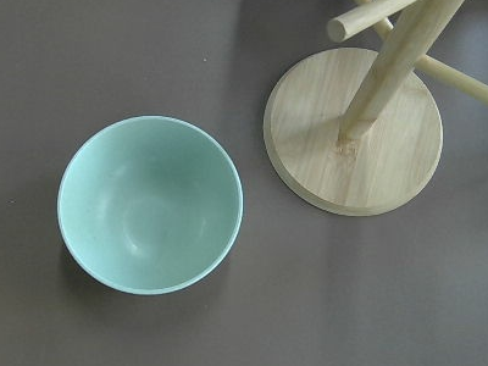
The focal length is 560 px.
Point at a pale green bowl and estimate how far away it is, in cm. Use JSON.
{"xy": [150, 190], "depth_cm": 45.5}
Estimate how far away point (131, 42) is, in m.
0.509
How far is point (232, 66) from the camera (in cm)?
50.3
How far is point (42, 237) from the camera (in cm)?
46.0
